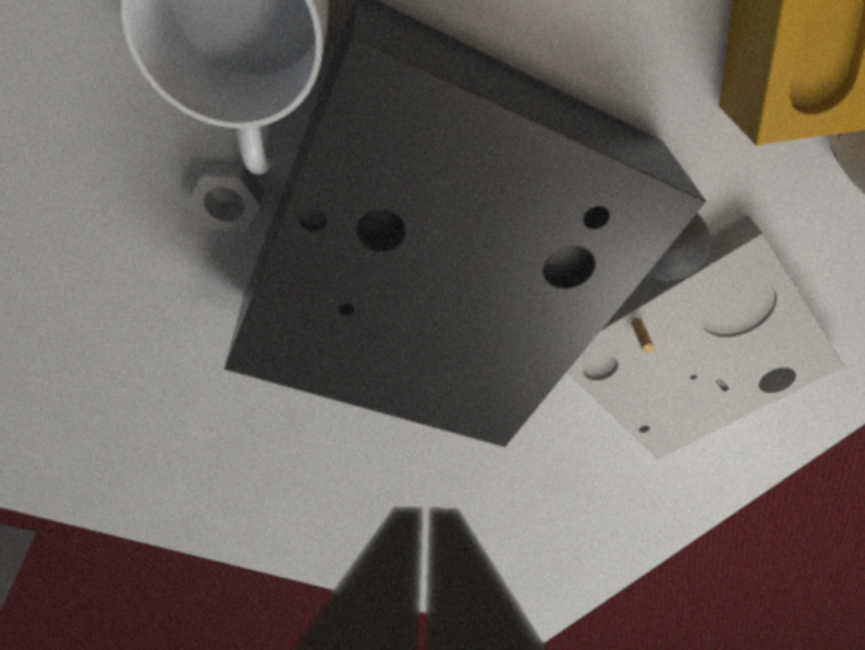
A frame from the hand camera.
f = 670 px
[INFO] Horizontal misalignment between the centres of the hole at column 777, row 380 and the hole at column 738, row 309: 3.1 in
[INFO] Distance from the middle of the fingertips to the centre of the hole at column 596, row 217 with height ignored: 4.7 in
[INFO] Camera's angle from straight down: 40°
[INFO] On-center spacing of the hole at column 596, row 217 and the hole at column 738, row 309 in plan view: 5.9 in
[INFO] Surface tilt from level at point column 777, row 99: 0°
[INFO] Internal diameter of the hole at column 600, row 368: 0.9 in
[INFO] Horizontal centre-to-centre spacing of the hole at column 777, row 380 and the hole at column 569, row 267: 8.6 in
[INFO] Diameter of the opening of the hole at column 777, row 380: 1.0 in
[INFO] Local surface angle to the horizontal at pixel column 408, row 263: 0°
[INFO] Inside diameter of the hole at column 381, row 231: 0.9 in
